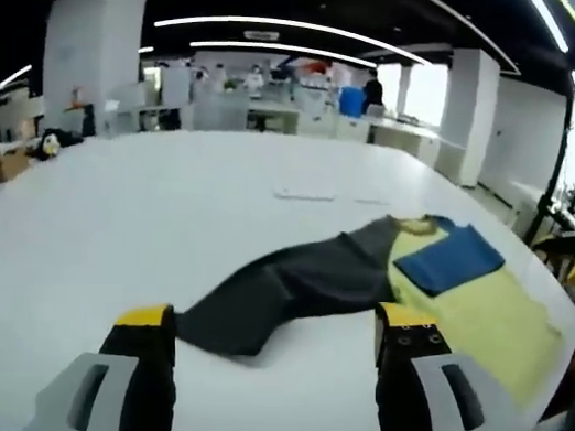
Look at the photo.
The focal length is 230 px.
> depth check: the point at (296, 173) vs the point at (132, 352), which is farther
The point at (296, 173).
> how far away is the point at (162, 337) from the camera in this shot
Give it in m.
0.078 meters.
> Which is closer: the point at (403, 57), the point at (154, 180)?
The point at (154, 180).
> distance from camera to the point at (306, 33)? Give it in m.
4.835 meters.
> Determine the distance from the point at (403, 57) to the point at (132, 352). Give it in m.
7.256 meters.
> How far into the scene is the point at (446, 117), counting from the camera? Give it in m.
3.562 meters.
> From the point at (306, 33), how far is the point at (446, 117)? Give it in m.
4.107 meters.
